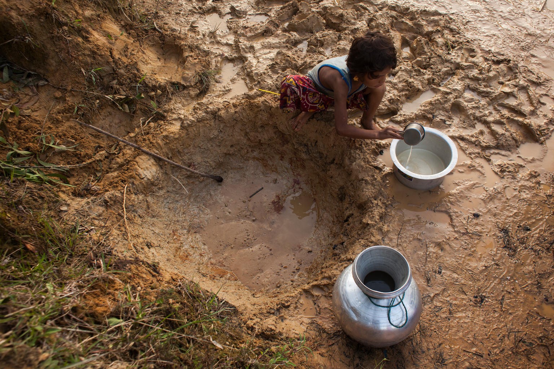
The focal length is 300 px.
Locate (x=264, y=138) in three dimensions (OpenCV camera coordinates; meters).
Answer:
(-0.14, -0.51, 3.36)

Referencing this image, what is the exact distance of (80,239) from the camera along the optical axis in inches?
81.9

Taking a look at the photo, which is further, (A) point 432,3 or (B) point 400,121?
(A) point 432,3

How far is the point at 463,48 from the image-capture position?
3.54 metres

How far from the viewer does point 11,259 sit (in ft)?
5.73

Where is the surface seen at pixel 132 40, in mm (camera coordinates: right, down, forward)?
(-1639, -1630, 3443)

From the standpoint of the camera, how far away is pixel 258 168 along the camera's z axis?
3543 millimetres

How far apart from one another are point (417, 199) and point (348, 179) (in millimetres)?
619

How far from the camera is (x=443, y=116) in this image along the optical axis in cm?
310

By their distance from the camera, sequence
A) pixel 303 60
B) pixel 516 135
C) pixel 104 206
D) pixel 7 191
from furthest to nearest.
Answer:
pixel 303 60 → pixel 516 135 → pixel 104 206 → pixel 7 191

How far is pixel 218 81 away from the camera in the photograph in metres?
3.45

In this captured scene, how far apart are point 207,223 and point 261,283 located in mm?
887

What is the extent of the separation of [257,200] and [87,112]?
6.22ft

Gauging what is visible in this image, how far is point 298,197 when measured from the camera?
3391 millimetres

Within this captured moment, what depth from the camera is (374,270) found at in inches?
84.1

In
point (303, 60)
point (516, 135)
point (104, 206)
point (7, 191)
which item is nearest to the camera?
point (7, 191)

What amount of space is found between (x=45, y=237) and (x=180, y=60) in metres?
2.48

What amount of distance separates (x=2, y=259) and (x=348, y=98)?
274 centimetres

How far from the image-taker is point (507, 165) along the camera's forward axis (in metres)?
2.81

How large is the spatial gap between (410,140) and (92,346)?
2.56m

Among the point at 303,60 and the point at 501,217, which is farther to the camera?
the point at 303,60

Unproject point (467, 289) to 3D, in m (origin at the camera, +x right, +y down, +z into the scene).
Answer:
(1.42, 0.79, 2.27)

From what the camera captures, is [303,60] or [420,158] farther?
[303,60]
